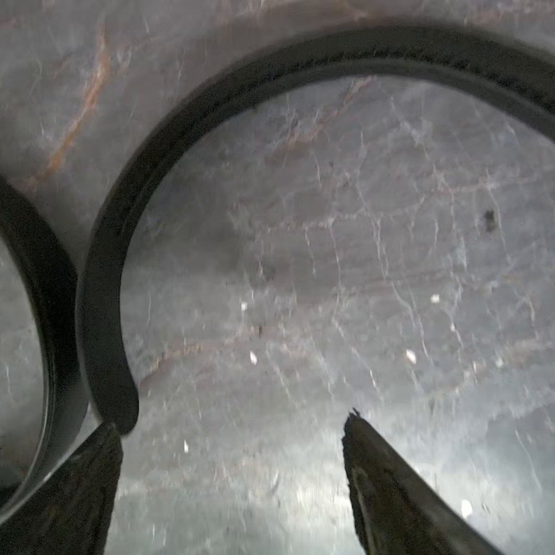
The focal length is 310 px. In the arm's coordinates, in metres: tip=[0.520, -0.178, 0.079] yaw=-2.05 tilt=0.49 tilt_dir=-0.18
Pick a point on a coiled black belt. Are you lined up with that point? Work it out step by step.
Coiled black belt: at (512, 76)
Going straight down, the gripper lands at: (250, 377)
Error right in the picture ≈ 0.105 m
Error up in the picture ≈ 0.120 m
Picture right, in the arm's axes = (cos(yaw), sin(yaw)) = (cos(-2.05), sin(-2.05)) = (-0.461, -0.887)
Picture up, in the arm's axes = (-sin(yaw), cos(yaw)) = (0.887, -0.461)
Move = error right · picture right + error up · picture up = 0.105 · (-0.461, -0.887) + 0.120 · (0.887, -0.461) = (0.058, -0.148) m
Goal = tip + move = (0.520, -0.178) + (0.058, -0.148) = (0.578, -0.326) m
Distance to move = √(0.058² + (-0.148)²) = 0.159 m
Lined up (within 0.02 m)? 0.159 ≥ 0.02, so no
